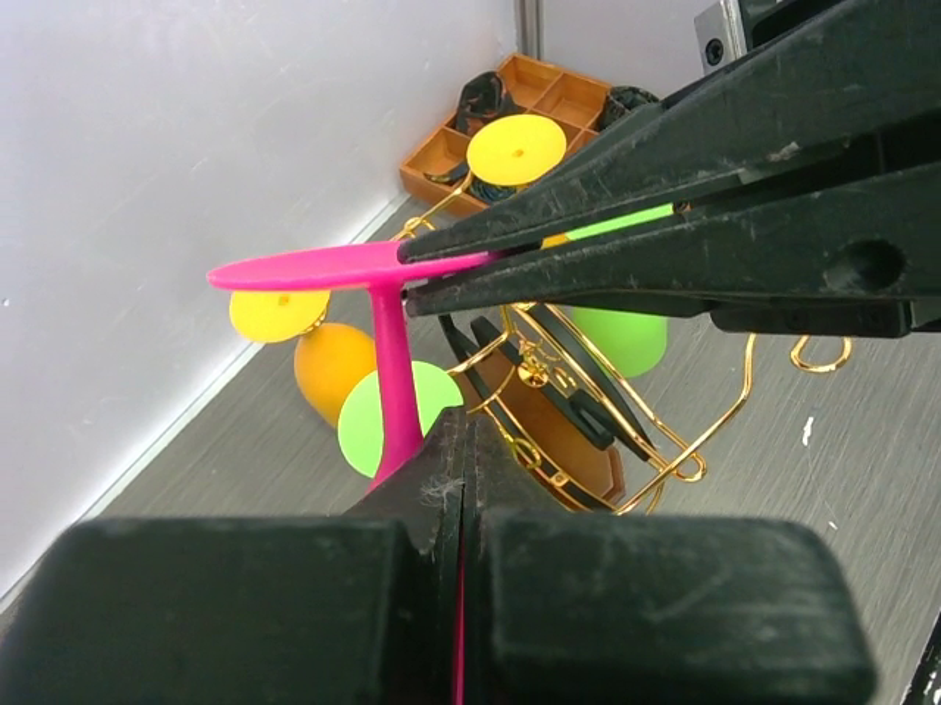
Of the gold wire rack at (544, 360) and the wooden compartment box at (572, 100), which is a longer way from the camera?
the wooden compartment box
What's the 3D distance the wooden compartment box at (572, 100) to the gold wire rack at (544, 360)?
56.8 centimetres
